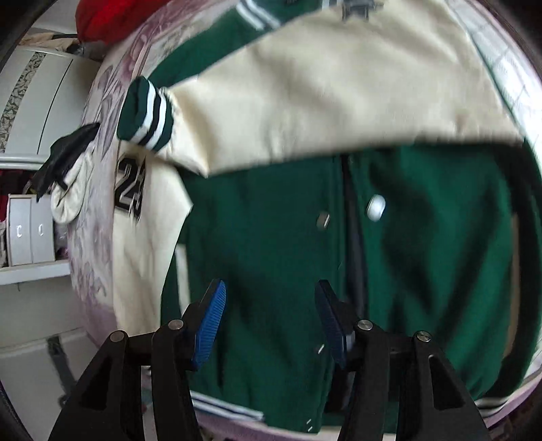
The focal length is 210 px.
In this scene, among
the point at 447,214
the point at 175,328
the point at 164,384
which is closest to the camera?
the point at 164,384

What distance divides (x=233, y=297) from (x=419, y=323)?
18.7 centimetres

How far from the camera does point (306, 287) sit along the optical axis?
7.03 inches

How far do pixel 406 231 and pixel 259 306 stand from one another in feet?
0.506

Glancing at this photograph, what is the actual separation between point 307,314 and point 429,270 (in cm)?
12.0

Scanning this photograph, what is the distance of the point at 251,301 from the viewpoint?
7.70 inches

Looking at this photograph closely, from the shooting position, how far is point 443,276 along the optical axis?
0.138m

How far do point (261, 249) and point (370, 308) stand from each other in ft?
0.376

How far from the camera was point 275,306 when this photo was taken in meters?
0.186

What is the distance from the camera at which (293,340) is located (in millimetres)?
178

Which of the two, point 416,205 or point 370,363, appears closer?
point 370,363

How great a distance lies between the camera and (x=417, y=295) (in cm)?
14.9

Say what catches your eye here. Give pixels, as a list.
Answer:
- green jacket [271, 237]
- bed [98, 237]

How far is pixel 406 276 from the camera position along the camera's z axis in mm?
156

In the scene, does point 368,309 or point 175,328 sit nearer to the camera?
point 175,328

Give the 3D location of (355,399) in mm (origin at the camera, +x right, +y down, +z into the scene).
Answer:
(24, 46, 40)

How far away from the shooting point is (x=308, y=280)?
7.03 inches

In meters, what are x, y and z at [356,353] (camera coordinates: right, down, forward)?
(0.032, 0.044, 0.061)
